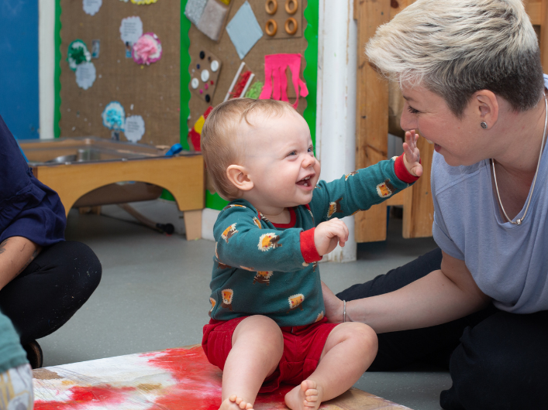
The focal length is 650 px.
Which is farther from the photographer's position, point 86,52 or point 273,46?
point 86,52

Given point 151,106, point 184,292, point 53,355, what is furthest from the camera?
point 151,106

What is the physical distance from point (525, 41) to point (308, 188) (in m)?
0.41

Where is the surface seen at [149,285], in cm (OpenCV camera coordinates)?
(-43, 28, 228)

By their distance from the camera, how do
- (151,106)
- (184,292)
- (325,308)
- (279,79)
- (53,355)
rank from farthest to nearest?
(151,106) > (279,79) > (184,292) > (53,355) > (325,308)

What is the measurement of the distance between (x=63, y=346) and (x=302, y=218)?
86cm

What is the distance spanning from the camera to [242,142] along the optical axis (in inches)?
43.0

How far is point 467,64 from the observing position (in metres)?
0.93

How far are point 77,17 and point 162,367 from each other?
126 inches

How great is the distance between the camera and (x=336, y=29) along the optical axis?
248cm

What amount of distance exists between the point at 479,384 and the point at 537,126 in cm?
47

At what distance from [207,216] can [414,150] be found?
2025 mm

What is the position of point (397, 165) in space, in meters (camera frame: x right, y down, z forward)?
(0.23, -0.08, 1.20)

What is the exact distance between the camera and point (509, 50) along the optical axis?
3.03 ft

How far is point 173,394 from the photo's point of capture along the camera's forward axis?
110 centimetres

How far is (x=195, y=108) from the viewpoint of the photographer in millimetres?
3166

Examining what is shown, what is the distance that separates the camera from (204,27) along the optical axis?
119 inches

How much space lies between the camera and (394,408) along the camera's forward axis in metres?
1.06

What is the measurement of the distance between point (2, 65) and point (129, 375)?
3.33 metres

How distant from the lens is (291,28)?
260 centimetres

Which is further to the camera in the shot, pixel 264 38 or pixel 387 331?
pixel 264 38

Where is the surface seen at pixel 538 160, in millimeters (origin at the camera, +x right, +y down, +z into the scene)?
(435, -73, 1046)

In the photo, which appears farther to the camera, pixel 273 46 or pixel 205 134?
pixel 273 46
